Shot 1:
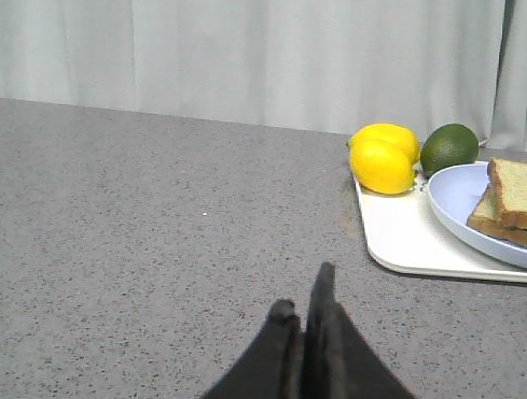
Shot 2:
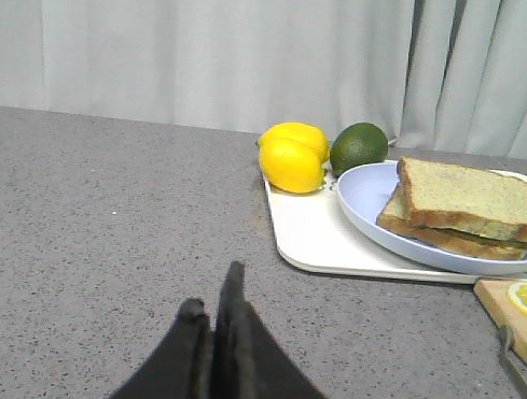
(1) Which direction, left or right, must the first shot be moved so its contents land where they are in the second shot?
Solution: left
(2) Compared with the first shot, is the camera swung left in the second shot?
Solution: no
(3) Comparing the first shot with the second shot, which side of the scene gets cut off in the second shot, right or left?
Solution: left
